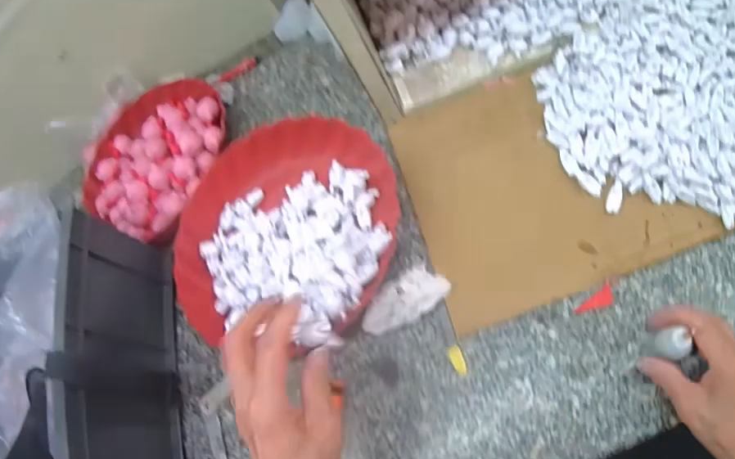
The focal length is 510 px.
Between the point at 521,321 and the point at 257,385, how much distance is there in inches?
9.08

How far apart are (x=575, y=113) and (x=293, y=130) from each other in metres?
0.285

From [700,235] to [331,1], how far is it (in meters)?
0.369

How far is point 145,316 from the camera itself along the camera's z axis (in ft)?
1.737

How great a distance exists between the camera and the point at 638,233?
1.299 feet

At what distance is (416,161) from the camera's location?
50.1cm

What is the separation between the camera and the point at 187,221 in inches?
20.85

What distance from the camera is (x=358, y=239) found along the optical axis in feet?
1.539

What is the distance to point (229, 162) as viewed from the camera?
55.1 centimetres

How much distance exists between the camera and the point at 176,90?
639 millimetres

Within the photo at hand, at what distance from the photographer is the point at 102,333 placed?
0.470 m

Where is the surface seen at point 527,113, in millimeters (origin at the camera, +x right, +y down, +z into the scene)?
(156, -119, 476)

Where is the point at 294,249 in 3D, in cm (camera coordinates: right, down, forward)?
(-7.1, 1.9, 49.0)

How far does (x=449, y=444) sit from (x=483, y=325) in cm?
10.7

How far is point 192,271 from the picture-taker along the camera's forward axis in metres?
0.518

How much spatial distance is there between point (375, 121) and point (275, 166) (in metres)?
0.120

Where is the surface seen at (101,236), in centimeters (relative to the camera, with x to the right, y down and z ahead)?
(-27.5, -0.1, 47.0)
